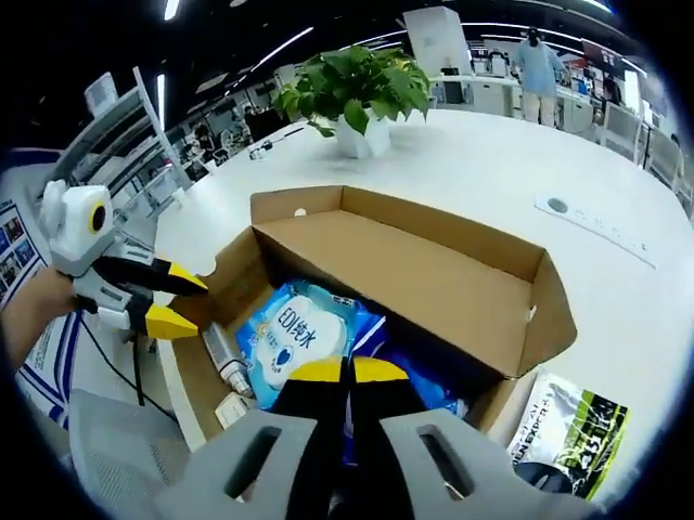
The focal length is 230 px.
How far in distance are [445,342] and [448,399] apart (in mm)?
49

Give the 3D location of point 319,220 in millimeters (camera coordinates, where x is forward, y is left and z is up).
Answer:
(297, 38, 47)

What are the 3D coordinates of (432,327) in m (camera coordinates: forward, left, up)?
(0.118, -0.047, -0.040)

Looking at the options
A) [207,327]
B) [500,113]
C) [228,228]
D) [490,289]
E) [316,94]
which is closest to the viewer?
[490,289]

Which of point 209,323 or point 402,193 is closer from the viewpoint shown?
point 209,323

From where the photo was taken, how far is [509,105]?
188.7cm

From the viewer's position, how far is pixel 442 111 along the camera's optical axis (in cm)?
74.4

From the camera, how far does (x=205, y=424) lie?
0.352ft

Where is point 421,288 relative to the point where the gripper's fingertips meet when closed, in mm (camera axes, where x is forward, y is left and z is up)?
(31, -41, 32)

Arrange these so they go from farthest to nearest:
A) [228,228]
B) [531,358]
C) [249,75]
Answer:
[249,75], [228,228], [531,358]

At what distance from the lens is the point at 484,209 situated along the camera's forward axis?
11.57 inches

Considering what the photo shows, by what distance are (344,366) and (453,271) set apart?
138mm

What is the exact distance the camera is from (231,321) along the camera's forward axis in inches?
10.77

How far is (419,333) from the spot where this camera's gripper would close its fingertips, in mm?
32

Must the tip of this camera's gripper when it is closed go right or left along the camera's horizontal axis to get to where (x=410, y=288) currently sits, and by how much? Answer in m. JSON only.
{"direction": "right", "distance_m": 0.033}

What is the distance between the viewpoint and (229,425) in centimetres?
12.0

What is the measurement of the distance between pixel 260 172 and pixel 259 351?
0.725 meters

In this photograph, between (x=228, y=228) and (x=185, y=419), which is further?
(x=228, y=228)

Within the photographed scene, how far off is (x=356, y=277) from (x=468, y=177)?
0.336 meters

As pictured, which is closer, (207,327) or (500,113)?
(207,327)

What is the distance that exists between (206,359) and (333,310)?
175mm

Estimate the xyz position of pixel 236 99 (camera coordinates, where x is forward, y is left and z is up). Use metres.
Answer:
(4.532, 2.988, 4.226)

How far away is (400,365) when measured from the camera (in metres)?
0.142

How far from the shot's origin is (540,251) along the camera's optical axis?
0.167m

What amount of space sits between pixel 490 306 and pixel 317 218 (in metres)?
0.236

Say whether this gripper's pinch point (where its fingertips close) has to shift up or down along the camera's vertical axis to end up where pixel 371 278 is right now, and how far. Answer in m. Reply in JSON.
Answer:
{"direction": "up", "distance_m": 0.039}

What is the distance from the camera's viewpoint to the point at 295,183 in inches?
21.60
